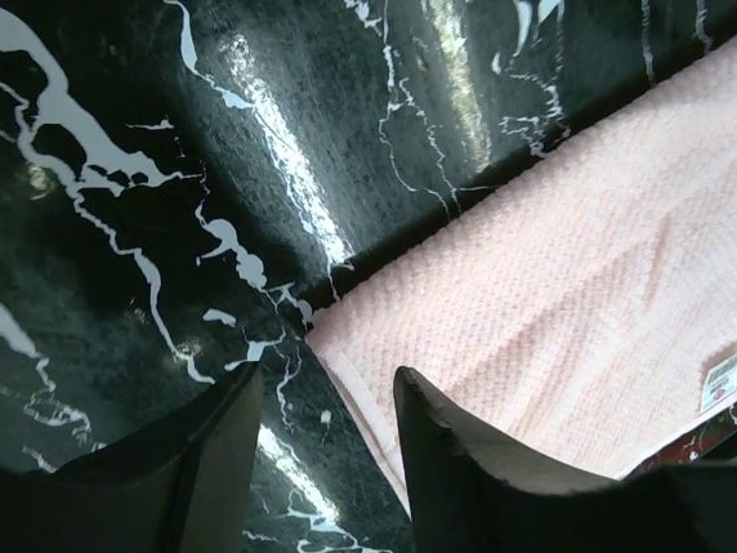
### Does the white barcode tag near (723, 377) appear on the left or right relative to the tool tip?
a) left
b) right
b

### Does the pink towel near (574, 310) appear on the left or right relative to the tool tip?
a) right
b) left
a

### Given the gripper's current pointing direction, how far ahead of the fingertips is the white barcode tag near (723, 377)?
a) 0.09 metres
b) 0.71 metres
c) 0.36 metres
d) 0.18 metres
a

